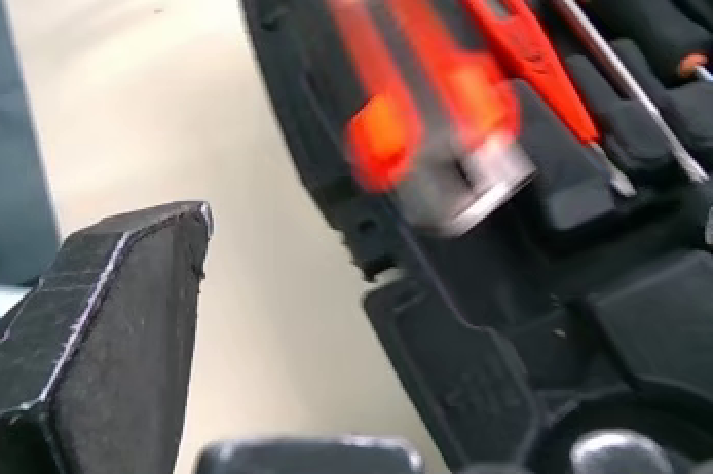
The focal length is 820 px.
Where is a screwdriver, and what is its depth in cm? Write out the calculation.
Pixel: (520, 44)
Edge pixels: (512, 74), (554, 48)
Span in the image = √((554 − 512)² + (74 − 48)²) = 49 px
Real span ≈ 1.5 cm
Depth = focal length × real span ÷ span in the image = 820 × 1.5 ÷ 49 = 25.1 cm
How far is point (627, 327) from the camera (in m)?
0.196
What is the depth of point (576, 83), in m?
0.244
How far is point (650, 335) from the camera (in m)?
0.194
